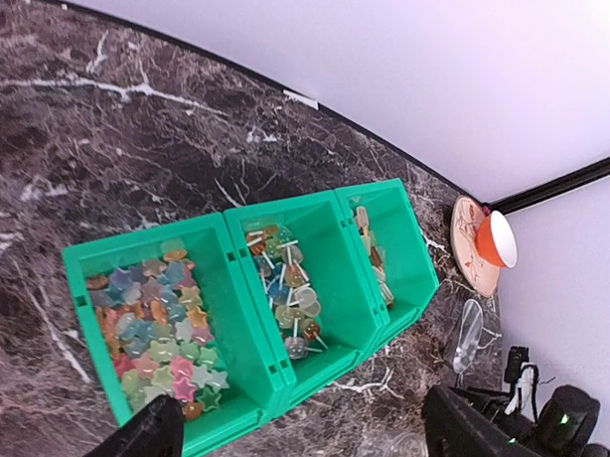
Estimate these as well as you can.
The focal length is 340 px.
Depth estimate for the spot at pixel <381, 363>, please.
around 16.0 inches

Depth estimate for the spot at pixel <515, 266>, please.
around 28.4 inches

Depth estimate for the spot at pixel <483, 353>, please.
around 22.3 inches

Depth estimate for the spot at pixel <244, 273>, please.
around 9.7 inches

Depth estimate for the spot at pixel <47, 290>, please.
around 8.6 inches

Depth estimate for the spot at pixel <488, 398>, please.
around 14.7 inches

